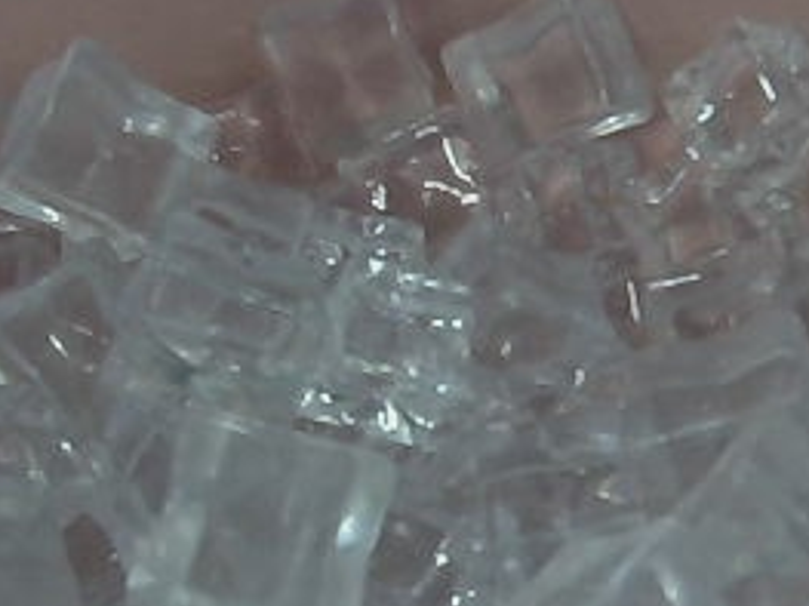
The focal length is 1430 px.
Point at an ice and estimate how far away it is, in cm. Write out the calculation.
Position in the image: (93, 152)
Endpoints: (15, 104), (165, 201)
Apparent size = sqrt((165 - 15)**2 + (201 - 104)**2) = 179 px
Physical size ~ 2.5 cm
Distance = focal length * physical size / apparent size = 1430 * 2.5 / 179 = 20.0 cm
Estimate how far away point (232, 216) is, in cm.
20.6
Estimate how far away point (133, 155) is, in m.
0.206
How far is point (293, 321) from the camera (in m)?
0.202
